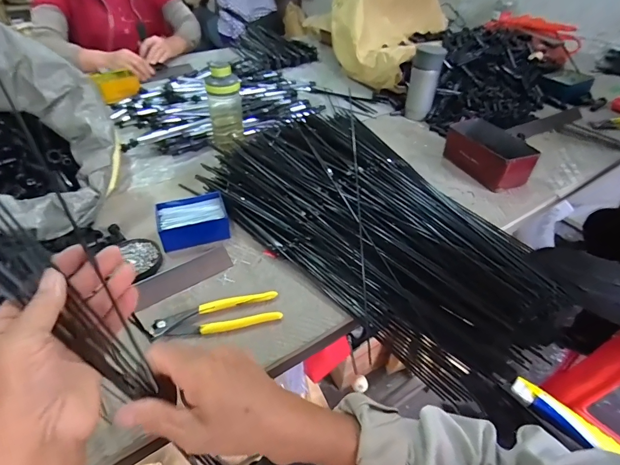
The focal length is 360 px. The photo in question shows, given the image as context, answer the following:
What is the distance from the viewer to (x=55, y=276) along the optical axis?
0.794 feet

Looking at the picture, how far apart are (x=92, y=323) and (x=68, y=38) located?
149.6cm

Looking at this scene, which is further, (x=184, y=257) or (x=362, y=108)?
(x=362, y=108)

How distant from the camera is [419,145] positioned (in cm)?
88.9

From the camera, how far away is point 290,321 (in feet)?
1.61

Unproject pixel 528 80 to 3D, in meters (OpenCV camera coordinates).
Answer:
(0.725, -0.505, 1.204)

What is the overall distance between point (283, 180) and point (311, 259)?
0.16 m

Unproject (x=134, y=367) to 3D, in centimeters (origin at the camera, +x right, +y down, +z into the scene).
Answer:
(-12.7, 9.7, 26.2)

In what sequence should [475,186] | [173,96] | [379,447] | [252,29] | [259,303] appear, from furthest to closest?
1. [252,29]
2. [173,96]
3. [475,186]
4. [259,303]
5. [379,447]

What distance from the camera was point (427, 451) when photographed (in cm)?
27.9

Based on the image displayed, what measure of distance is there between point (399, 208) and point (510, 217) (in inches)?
11.42

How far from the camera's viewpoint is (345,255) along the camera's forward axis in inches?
20.91

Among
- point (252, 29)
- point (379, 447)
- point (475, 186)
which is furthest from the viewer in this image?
point (252, 29)

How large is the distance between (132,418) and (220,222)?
1.317 feet

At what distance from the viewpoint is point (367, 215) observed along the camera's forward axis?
1.792 ft

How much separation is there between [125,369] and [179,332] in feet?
0.72

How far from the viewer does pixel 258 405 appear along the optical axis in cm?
25.9

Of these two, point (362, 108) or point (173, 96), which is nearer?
point (173, 96)

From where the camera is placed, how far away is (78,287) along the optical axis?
260mm

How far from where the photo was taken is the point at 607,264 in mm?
834

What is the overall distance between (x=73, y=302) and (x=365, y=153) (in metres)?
0.51

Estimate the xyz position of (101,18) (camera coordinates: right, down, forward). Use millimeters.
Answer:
(-777, -798, 1352)

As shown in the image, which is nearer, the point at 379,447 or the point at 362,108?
the point at 379,447
